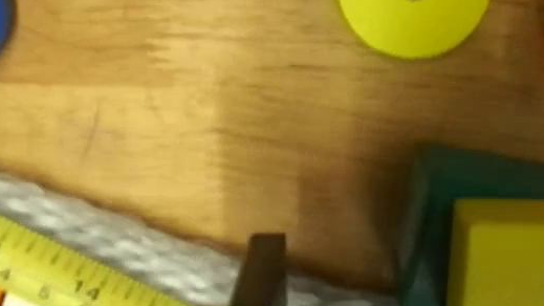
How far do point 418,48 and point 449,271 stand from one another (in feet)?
0.17

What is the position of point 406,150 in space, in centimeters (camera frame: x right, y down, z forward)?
(3.5, -0.1, 19.7)

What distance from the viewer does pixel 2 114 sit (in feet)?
0.67

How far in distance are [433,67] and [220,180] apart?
0.06 meters

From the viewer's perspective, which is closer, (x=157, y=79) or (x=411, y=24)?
(x=411, y=24)

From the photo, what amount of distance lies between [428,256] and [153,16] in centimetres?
8.8

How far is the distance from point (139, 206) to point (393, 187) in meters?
0.07

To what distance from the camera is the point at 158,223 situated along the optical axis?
0.689 feet

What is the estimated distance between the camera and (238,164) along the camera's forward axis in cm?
20.2

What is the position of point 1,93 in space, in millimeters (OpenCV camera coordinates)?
(-68, -15, 202)

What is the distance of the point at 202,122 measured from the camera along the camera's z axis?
0.20m

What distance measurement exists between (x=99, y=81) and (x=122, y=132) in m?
0.01

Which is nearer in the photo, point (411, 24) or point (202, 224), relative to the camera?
point (411, 24)

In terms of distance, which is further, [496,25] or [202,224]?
[202,224]

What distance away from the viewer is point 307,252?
8.21 inches

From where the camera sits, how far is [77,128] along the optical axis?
8.00 inches

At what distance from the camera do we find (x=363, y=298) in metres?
0.20

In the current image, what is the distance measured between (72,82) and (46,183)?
2.9 centimetres

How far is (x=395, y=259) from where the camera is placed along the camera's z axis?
201 millimetres

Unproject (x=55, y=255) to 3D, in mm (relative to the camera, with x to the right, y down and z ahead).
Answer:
(-52, 25, 191)

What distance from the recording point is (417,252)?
18.1 centimetres
